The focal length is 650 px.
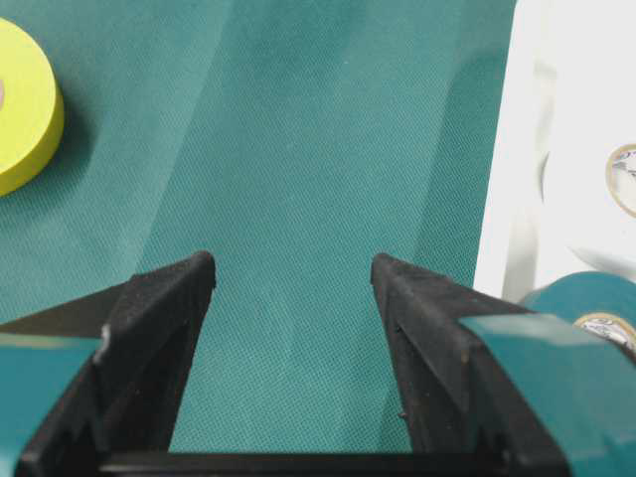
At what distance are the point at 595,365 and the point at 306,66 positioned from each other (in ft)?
0.774

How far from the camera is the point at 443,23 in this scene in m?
0.312

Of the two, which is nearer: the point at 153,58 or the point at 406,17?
the point at 153,58

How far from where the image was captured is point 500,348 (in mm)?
90

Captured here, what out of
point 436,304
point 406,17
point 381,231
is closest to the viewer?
point 436,304

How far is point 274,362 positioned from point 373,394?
1.61 inches

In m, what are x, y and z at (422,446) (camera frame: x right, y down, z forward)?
(0.020, 0.036, 0.118)

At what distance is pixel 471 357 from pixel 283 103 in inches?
8.49

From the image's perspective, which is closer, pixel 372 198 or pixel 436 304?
pixel 436 304

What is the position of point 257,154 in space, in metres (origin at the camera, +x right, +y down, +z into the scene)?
(-0.024, -0.041, 0.278)

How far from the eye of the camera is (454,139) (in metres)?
0.294

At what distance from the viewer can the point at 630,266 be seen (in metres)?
0.275

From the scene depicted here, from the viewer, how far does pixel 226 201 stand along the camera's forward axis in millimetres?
270

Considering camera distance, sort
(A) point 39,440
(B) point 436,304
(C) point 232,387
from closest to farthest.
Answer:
(A) point 39,440, (B) point 436,304, (C) point 232,387

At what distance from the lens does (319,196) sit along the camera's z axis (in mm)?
277

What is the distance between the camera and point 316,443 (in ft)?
0.810

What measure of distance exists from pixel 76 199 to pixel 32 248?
0.026 metres

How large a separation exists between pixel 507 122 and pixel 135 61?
160 millimetres

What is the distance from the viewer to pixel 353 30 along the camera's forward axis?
30.3 cm

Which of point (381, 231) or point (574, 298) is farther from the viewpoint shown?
point (381, 231)

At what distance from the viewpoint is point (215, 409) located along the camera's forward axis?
0.245 m

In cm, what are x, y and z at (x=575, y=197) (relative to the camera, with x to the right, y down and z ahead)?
(11.5, -2.3, 28.3)

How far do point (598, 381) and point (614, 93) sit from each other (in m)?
0.272
